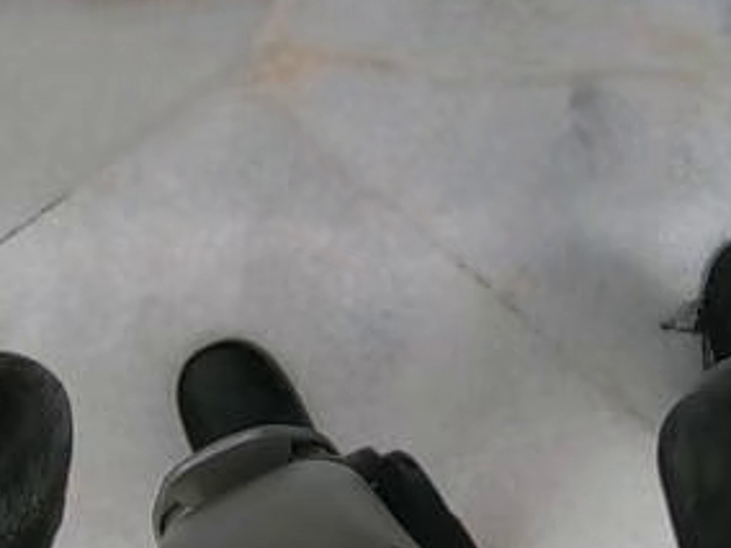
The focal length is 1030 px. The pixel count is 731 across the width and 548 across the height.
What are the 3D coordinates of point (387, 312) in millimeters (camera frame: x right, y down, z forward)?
(13, 23, 598)

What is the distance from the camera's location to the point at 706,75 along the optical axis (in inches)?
24.18

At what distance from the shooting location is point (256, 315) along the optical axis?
1.940 ft

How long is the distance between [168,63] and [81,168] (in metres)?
0.08

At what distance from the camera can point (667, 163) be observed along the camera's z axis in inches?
24.13

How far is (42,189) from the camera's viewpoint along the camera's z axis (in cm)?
57.8

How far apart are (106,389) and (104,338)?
0.097 ft

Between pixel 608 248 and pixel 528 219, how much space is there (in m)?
0.05

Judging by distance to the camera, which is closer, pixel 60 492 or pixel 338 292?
pixel 60 492

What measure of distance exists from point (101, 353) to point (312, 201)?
0.483 feet

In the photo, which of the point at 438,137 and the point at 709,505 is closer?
the point at 709,505

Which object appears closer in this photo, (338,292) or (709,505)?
(709,505)

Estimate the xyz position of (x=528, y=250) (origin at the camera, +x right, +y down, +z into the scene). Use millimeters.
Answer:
(93, -12, 606)

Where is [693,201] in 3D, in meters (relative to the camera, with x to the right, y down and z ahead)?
(0.187, -0.040, 0.614)

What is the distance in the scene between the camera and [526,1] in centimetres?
60.4

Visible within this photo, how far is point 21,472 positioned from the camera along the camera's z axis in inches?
3.24

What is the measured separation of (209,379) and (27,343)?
0.11 metres

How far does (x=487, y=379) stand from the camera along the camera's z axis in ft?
1.98

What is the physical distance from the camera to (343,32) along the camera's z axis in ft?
1.95

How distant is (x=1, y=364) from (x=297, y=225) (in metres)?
0.50

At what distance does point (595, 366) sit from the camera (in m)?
0.61
